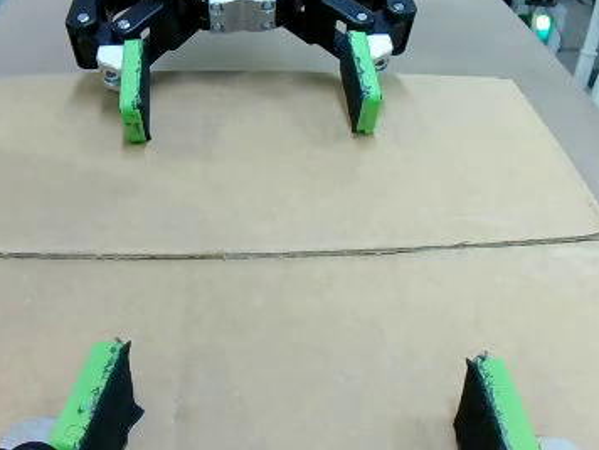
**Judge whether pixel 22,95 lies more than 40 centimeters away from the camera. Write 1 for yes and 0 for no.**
0

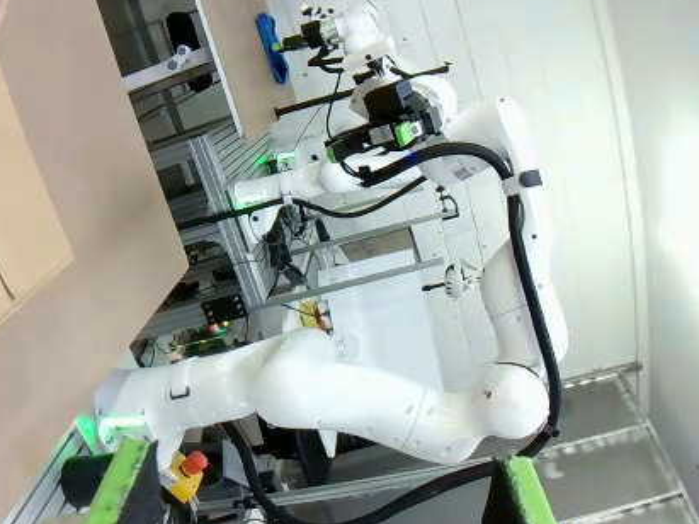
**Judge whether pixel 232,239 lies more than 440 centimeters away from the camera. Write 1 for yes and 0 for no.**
0

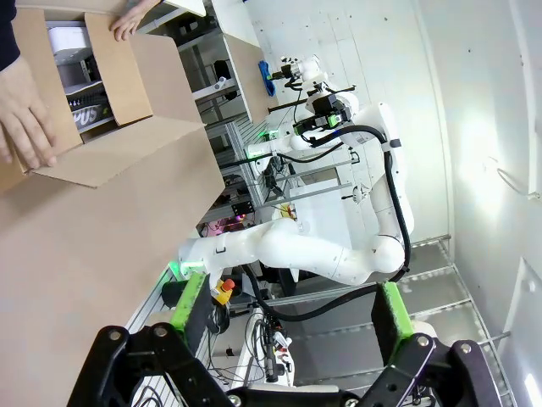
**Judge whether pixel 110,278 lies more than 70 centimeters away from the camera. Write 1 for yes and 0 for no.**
0

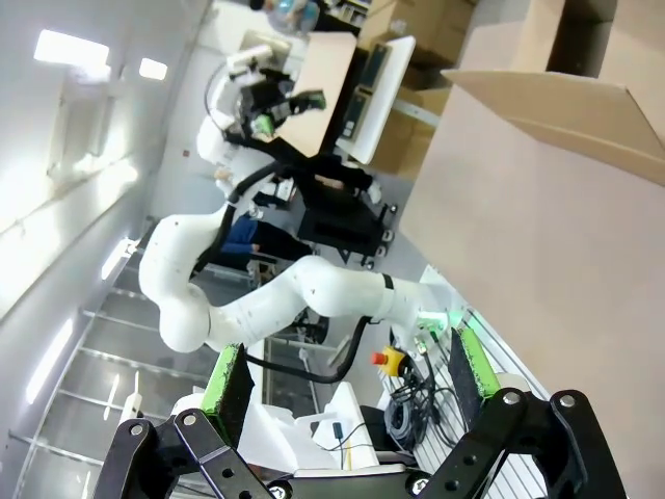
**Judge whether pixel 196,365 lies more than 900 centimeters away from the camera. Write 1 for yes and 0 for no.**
0

